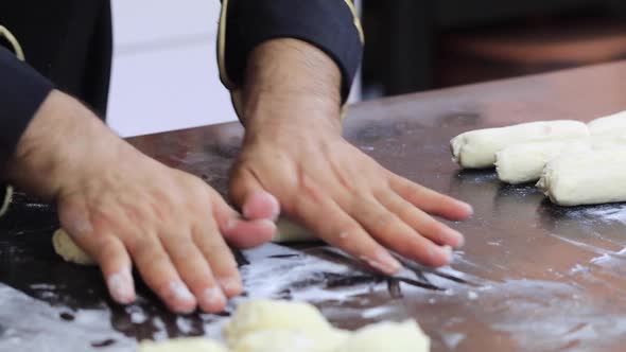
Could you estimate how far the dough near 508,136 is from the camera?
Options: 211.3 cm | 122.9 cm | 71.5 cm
122.9 cm
